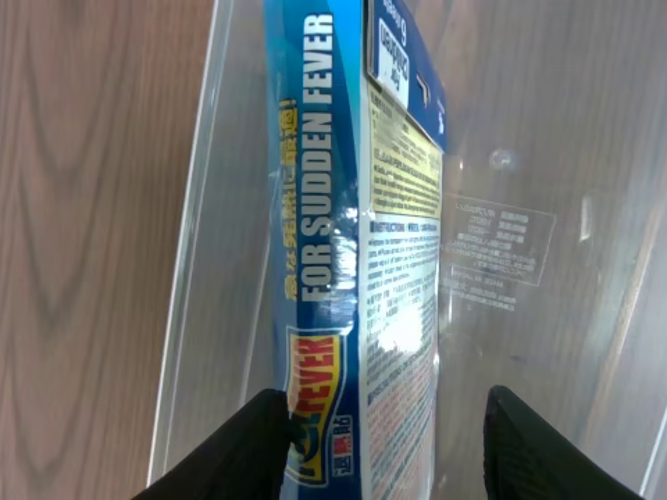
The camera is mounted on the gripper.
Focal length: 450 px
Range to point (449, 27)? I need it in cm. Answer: Roughly 18.7 centimeters.
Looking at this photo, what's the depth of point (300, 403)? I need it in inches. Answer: Looks like 3.6 inches.
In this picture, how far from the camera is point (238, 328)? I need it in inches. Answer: Close to 9.6 inches.
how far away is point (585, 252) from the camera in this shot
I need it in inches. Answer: It's about 6.6 inches away.
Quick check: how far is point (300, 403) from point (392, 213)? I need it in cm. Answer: Roughly 5.1 centimeters.
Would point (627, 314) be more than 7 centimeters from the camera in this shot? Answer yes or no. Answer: Yes.
